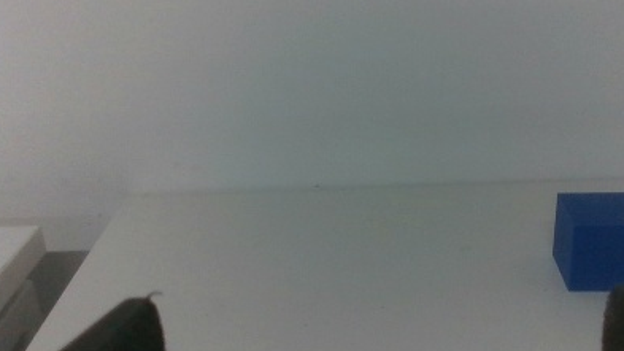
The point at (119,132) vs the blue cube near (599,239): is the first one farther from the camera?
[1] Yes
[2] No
1

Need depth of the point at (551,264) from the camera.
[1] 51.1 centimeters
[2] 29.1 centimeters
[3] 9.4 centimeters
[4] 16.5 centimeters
1

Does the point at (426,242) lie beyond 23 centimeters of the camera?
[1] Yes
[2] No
1

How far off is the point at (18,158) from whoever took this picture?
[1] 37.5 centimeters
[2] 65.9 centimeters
2

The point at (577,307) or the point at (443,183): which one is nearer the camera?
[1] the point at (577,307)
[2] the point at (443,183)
1

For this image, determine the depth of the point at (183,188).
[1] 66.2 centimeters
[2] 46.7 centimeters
1

